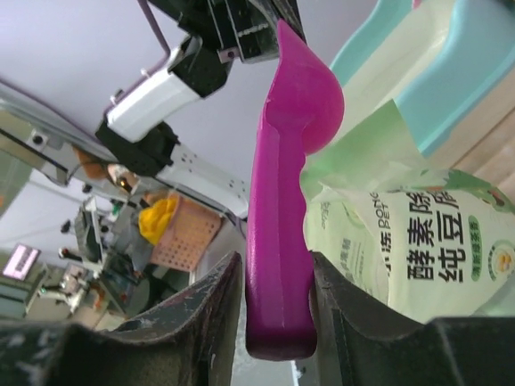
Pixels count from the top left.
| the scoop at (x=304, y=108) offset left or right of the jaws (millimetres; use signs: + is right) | 14 |
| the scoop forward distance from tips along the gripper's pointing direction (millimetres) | 73 |
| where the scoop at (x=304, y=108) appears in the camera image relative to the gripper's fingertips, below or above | above |
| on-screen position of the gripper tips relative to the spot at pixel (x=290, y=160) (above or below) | below |
